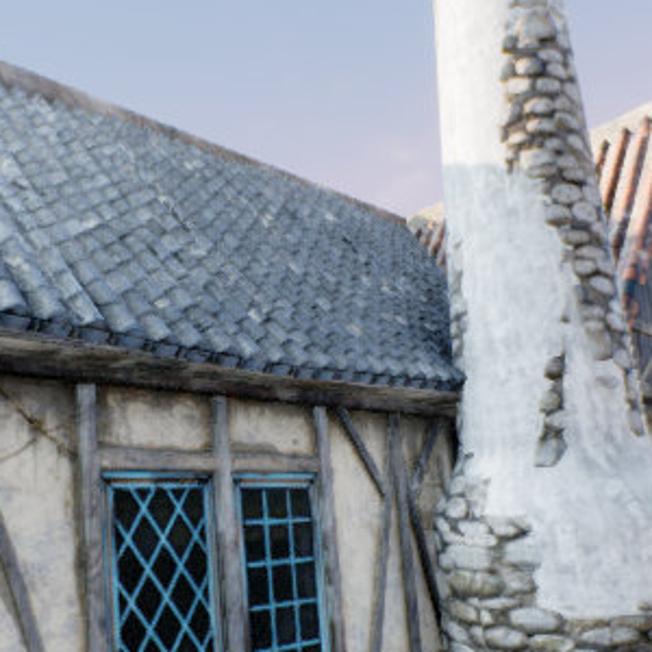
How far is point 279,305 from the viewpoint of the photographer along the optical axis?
4.66 m

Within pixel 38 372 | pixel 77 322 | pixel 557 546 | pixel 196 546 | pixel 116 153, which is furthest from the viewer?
pixel 116 153

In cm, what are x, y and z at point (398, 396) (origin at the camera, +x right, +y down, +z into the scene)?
(48, 52, 493)

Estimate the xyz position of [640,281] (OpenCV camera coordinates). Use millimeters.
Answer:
(2421, -272, 6159)

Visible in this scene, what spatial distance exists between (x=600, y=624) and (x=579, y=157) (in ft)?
10.3

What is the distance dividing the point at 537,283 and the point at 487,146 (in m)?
1.09

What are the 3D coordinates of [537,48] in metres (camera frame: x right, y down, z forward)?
(1.41, -1.85, 5.64)

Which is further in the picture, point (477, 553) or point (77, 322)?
point (477, 553)

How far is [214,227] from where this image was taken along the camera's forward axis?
5.53 m

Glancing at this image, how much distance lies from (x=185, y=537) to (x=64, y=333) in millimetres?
1366

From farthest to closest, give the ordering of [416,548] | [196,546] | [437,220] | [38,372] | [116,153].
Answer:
1. [437,220]
2. [116,153]
3. [416,548]
4. [196,546]
5. [38,372]

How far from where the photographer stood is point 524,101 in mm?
5500

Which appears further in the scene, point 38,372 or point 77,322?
point 38,372

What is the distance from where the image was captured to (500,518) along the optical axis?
4.51 m

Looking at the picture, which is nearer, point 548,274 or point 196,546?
point 196,546

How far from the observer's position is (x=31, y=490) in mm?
3012

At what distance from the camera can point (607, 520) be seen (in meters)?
4.31

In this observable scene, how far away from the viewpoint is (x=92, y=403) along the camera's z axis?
3.35 meters

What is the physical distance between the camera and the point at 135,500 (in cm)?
341

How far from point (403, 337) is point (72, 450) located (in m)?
2.83

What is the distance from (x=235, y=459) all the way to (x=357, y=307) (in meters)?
1.92

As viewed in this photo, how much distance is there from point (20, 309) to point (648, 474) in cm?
394

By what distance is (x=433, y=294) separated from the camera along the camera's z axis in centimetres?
733
